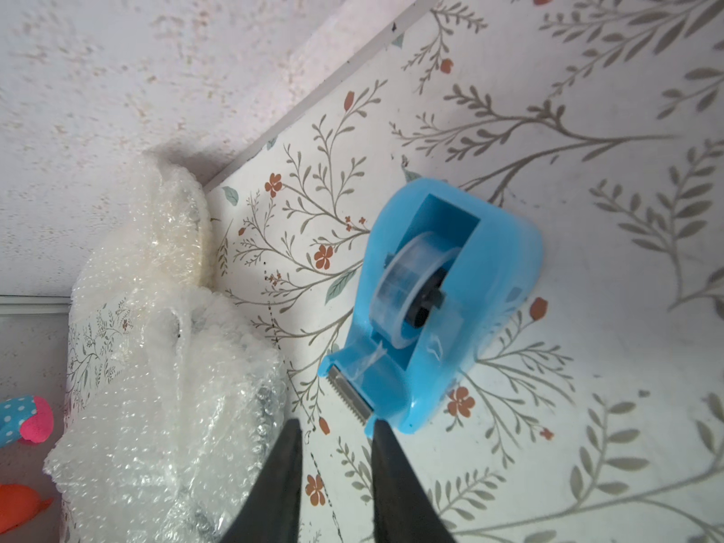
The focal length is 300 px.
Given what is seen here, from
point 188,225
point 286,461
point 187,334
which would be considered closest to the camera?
point 286,461

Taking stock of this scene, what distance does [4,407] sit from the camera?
44.0 cm

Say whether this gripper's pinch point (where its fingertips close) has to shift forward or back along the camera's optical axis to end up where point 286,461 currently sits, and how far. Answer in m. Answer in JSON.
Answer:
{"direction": "back", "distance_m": 0.021}

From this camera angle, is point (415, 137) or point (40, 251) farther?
point (40, 251)

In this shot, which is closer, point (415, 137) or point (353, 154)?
point (415, 137)

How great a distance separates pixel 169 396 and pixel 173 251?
11.7 cm

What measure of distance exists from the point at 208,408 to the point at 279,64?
8.95 inches

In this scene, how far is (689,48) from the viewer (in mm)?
111

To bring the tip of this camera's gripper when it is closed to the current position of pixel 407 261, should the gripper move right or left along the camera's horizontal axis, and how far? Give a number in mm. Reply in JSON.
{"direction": "right", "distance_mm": 23}

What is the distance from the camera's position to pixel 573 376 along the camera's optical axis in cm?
12.2

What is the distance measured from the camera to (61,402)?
1.809ft

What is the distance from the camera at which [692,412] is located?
0.106 metres

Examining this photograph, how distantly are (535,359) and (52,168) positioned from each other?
0.407m

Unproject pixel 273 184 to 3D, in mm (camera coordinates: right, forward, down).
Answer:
(-69, 228, -63)

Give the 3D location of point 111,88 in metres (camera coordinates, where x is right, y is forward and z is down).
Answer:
(-0.187, 0.207, -0.127)

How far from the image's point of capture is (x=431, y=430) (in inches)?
5.88

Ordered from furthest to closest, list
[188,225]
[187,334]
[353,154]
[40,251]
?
[40,251], [188,225], [353,154], [187,334]

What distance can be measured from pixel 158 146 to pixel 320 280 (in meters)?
0.215

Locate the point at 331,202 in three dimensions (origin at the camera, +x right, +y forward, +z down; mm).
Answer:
(-20, 194, -42)

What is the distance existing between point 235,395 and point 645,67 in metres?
0.226

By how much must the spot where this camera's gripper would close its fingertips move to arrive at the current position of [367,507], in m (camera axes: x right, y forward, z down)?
(0.010, 0.070, 0.069)

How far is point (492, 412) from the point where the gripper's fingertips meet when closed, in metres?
0.075

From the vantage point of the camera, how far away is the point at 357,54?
207 millimetres

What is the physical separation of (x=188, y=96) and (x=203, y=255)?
0.391 feet

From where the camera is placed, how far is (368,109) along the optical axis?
0.601 ft

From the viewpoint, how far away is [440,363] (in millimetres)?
115

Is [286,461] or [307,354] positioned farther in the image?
[307,354]
